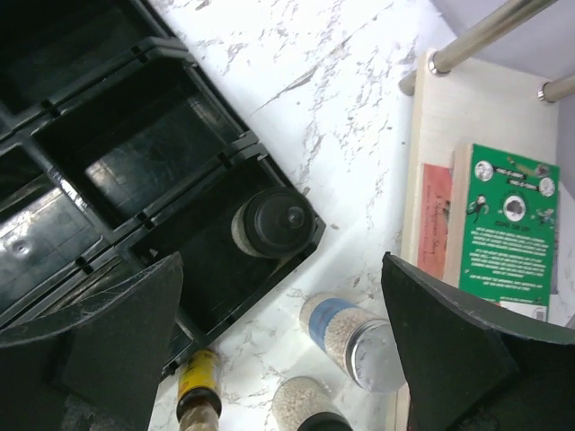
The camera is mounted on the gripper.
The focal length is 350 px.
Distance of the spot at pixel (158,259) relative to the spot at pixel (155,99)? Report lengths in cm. 17.8 cm
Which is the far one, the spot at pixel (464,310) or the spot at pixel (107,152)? The spot at pixel (107,152)
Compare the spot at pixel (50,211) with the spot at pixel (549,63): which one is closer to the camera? The spot at pixel (50,211)
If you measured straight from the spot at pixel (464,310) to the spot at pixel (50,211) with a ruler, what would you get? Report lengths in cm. 39.9 cm
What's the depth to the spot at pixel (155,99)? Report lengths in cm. 38.9 cm
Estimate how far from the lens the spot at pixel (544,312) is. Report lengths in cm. 39.0 cm
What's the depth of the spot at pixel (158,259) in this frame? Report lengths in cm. 38.1 cm
